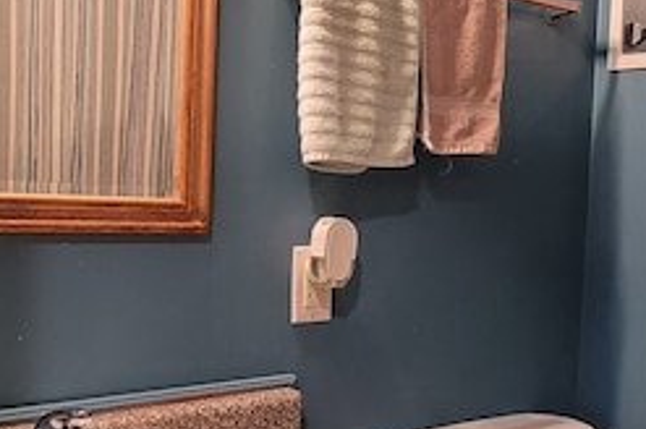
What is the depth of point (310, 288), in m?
1.349
